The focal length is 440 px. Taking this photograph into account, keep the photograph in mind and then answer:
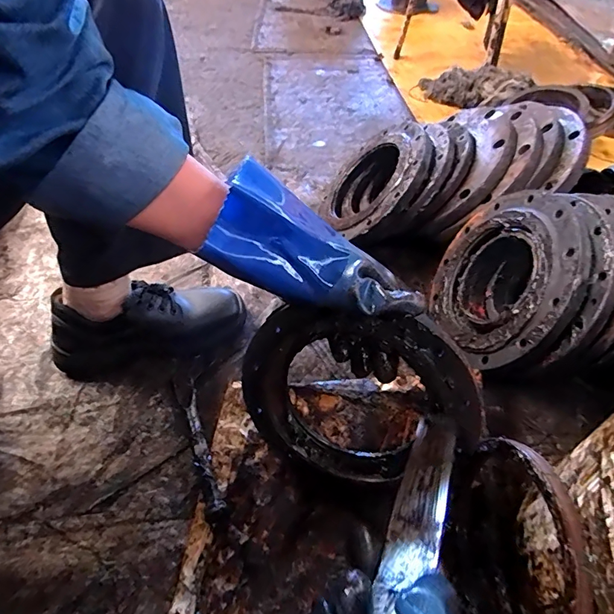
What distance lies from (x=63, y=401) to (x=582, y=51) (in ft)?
5.372

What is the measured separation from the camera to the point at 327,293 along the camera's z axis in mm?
371

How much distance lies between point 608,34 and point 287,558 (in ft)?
5.588

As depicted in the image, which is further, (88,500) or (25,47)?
(88,500)

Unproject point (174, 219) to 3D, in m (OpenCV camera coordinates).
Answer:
(-0.104, -0.069, 0.344)

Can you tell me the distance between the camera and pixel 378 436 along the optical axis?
21.01 inches

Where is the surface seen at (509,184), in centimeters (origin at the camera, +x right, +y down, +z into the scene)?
(29.2, -17.6, 62.8)

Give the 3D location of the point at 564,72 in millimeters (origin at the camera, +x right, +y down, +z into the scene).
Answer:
(791, -719, 1340)

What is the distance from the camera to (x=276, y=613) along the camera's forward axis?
0.416 meters

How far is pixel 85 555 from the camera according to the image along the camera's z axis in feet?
1.527

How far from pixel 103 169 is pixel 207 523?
1.234 feet

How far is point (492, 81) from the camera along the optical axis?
1.073 metres

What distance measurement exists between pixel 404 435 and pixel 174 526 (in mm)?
282

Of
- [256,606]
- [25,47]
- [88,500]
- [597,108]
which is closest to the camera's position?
[25,47]

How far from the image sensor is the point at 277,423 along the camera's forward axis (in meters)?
0.496

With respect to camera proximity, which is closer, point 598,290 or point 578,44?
point 598,290

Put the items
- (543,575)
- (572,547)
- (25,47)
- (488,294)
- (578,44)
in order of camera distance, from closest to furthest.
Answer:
(25,47), (572,547), (543,575), (488,294), (578,44)

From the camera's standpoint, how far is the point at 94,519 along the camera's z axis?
48.6 cm

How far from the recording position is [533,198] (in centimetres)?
54.4

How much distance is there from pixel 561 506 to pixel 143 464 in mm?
440

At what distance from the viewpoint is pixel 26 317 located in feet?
2.218

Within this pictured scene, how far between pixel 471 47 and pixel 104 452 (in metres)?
1.573

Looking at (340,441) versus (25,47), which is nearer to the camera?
(25,47)
